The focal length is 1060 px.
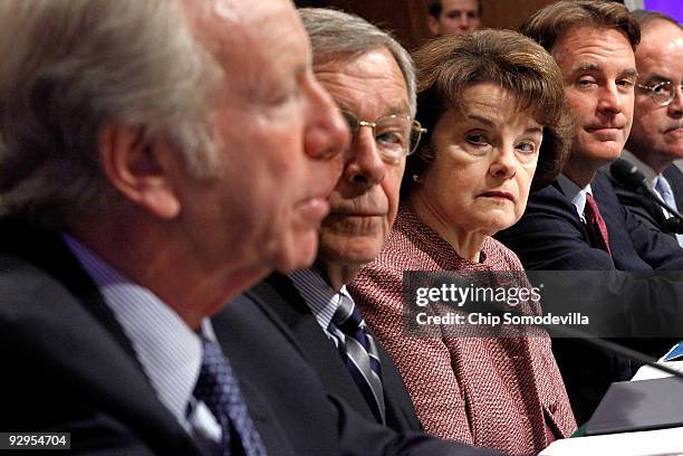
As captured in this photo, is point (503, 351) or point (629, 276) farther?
point (629, 276)

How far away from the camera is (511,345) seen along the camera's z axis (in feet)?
6.91

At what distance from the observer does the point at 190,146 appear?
3.04 ft

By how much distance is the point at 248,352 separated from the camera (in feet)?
3.89

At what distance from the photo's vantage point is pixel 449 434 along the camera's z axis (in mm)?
1815

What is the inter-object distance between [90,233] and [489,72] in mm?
1388

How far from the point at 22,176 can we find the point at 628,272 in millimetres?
2232

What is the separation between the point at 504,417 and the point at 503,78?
0.70 meters

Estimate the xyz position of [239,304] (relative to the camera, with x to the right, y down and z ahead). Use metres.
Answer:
(-0.12, 0.09, 1.25)

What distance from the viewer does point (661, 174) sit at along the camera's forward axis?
12.8ft

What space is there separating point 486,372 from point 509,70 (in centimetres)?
64

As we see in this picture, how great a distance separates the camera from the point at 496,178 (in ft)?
7.30

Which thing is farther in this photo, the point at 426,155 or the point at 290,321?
the point at 426,155

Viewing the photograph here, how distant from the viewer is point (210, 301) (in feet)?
3.33

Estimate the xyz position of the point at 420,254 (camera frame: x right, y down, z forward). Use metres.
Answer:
(0.16, 0.05, 2.09)

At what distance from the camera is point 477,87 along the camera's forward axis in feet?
7.20

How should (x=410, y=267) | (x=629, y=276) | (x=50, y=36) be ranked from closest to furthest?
1. (x=50, y=36)
2. (x=410, y=267)
3. (x=629, y=276)

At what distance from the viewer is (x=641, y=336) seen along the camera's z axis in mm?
2816

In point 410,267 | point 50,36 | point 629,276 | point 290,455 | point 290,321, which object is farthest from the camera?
point 629,276

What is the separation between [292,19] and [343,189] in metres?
0.68

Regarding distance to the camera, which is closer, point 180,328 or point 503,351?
point 180,328

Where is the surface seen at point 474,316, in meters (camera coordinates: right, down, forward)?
(0.26, 0.17, 2.06)

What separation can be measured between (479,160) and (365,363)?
73 centimetres
